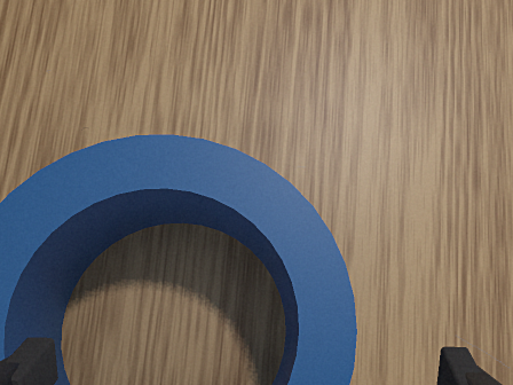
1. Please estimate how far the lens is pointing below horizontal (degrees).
75°.
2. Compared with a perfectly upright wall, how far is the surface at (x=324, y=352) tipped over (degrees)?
90°.
